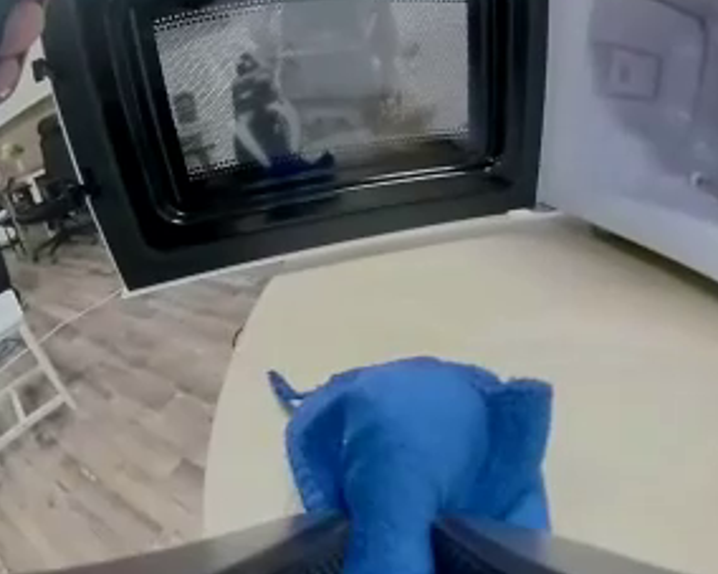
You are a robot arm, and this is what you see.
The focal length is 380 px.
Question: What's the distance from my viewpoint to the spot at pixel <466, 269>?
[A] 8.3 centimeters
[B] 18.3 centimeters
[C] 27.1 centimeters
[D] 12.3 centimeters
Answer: [C] 27.1 centimeters

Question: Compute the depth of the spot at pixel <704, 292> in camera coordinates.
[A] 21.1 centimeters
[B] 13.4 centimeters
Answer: [A] 21.1 centimeters

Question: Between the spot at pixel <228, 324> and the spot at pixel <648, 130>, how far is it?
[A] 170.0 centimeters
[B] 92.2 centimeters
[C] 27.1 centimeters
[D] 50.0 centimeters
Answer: [A] 170.0 centimeters

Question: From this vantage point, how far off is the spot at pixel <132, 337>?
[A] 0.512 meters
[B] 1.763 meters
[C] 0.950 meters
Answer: [B] 1.763 meters

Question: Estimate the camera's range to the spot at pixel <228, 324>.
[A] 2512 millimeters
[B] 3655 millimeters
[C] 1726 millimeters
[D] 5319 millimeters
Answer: [C] 1726 millimeters

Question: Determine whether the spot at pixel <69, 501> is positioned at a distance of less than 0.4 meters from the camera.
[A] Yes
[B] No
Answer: [B] No

